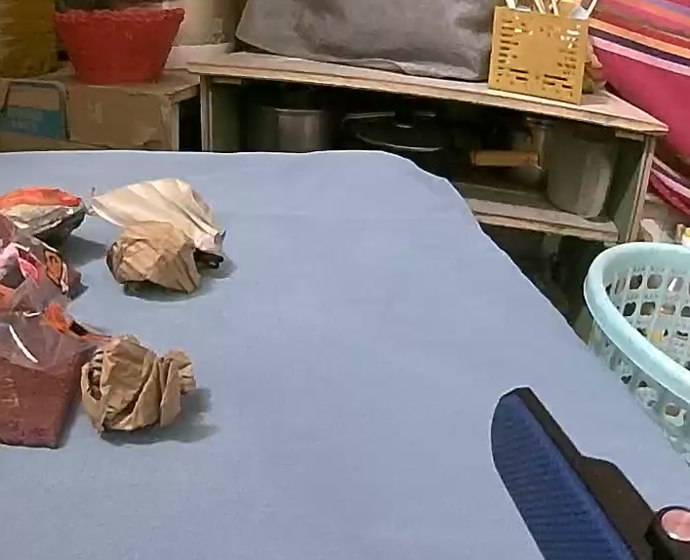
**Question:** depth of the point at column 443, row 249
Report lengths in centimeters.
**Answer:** Roughly 46.4 centimeters.

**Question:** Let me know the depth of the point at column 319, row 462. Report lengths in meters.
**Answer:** 0.252 meters from the camera.

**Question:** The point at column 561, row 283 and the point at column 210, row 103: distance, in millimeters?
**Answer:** Somewhere around 796 millimeters.

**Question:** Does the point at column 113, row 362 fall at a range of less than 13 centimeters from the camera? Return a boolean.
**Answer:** False

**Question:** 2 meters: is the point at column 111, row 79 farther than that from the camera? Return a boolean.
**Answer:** False

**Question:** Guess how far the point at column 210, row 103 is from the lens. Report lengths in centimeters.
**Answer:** I'd estimate 94.9 centimeters.

